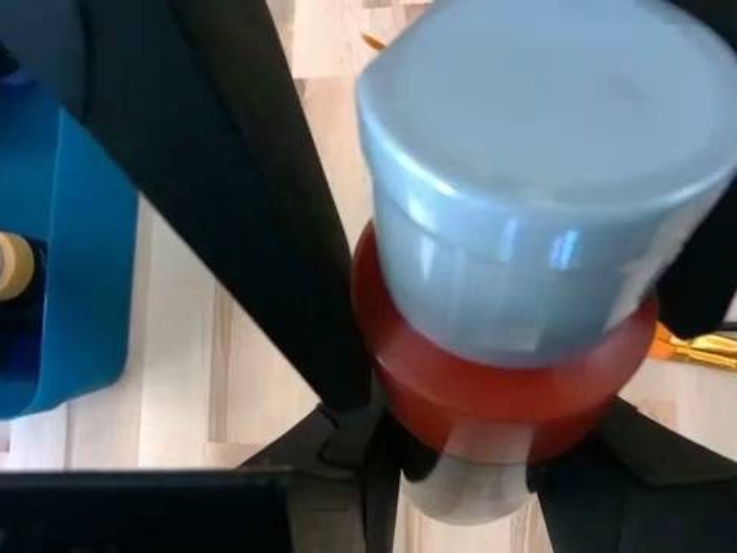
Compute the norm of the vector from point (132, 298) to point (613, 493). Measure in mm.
About 317 mm
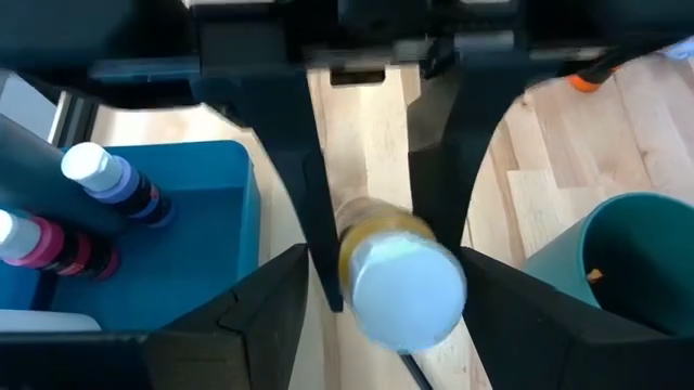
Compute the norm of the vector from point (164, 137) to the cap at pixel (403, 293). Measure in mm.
About 341 mm
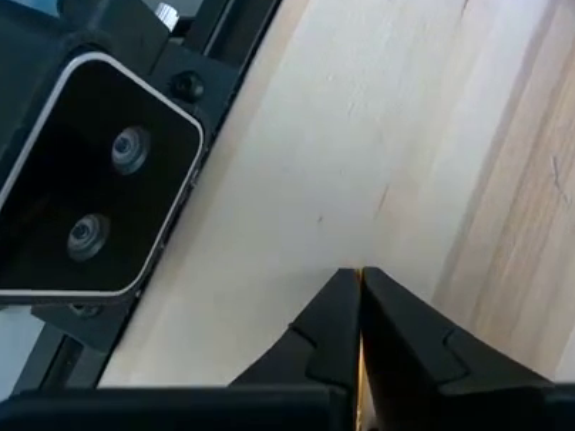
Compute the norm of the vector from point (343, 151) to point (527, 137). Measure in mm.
About 38 mm
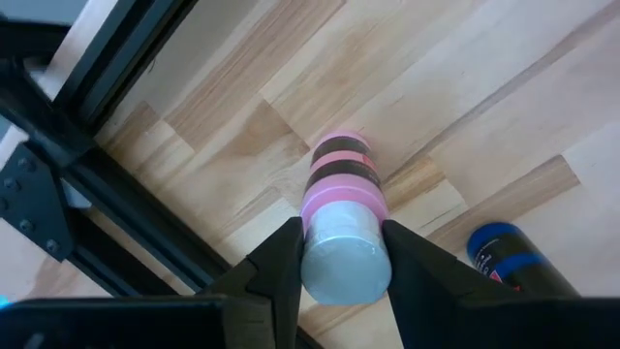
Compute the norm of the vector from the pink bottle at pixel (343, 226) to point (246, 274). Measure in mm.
About 33 mm
